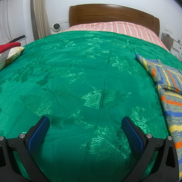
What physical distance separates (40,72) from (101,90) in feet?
0.476

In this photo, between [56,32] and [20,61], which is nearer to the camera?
[20,61]

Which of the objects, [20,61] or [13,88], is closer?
[13,88]

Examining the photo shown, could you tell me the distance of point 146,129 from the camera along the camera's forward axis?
0.090 meters

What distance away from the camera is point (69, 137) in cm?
8.4

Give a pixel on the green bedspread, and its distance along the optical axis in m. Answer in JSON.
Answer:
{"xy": [71, 84], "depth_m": 0.145}

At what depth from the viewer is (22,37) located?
127.0 centimetres

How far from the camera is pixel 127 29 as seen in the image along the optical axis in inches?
38.64

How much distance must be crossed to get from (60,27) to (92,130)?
2.329 metres

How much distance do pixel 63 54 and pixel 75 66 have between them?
0.314 ft

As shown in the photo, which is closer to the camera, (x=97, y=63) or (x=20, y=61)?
(x=97, y=63)

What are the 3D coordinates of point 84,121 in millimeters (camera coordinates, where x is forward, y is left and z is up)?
(99, 8, -37)

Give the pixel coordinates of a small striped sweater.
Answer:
[179, 100]

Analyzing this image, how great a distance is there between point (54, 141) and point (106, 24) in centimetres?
163.8

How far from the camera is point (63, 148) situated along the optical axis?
2.94 inches

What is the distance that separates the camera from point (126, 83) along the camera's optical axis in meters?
0.151

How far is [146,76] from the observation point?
17.6 cm

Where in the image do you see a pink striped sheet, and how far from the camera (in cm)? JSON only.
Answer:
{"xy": [114, 27], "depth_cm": 105.5}

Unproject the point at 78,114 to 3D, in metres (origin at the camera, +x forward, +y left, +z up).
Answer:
(0.105, 0.016, -0.030)

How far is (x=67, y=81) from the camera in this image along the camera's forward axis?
0.490ft
